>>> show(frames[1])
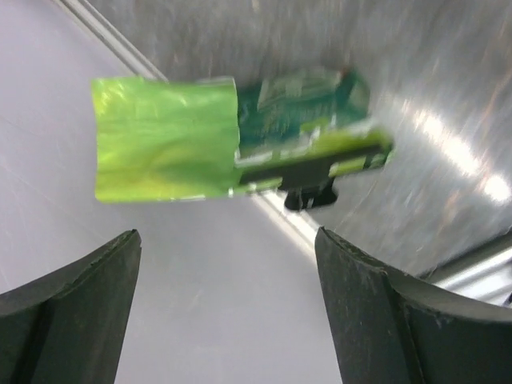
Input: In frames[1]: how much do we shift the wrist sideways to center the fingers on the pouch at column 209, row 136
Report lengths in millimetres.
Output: Left 18 millimetres
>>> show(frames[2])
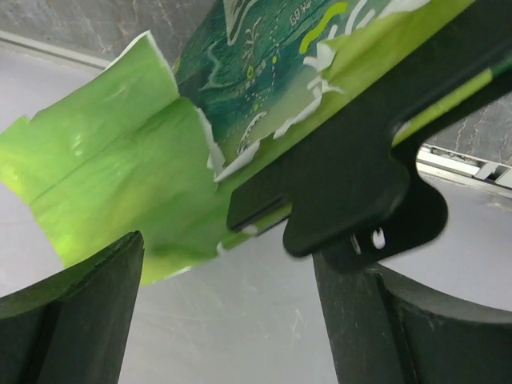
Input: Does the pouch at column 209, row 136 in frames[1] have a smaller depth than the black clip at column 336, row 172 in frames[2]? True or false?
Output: False
